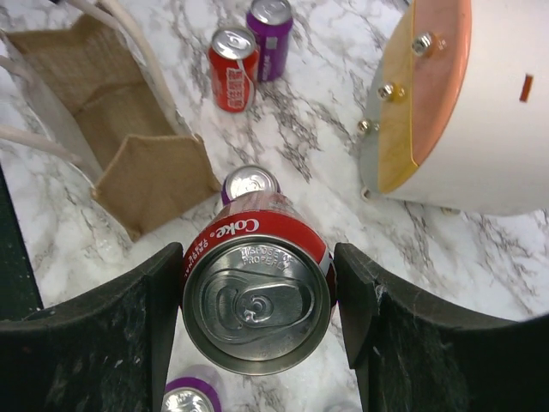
Input: Depth ordering question: the spot at pixel (x=389, y=249) in front of the spot at pixel (x=119, y=184) relative to the camera?
Output: no
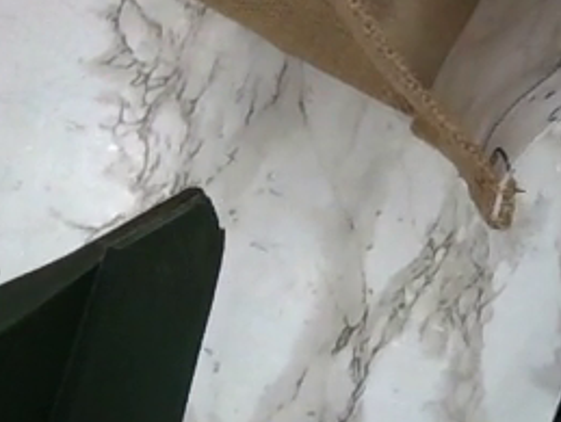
Input: Depth ordering question: the spot at pixel (x=167, y=273) in front of the spot at pixel (x=362, y=384) relative to the camera?
Output: yes
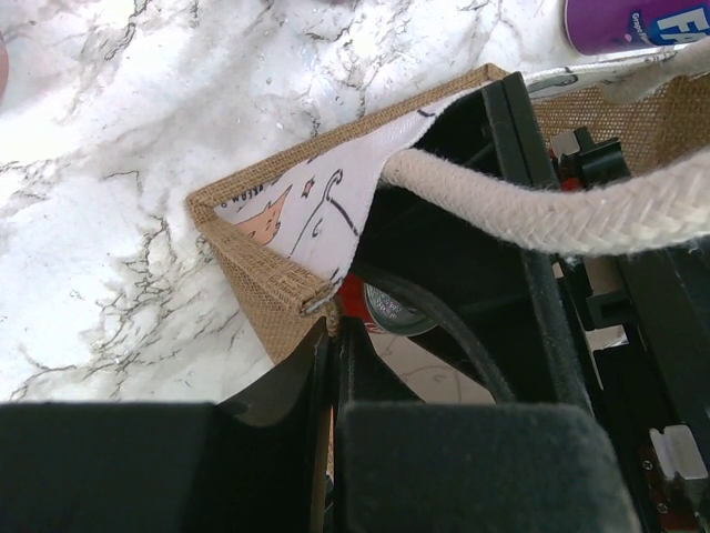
Input: Depth ordering question: the spot at pixel (x=327, y=64) in front of the spot at pixel (x=48, y=458) relative to the camera?
Output: no
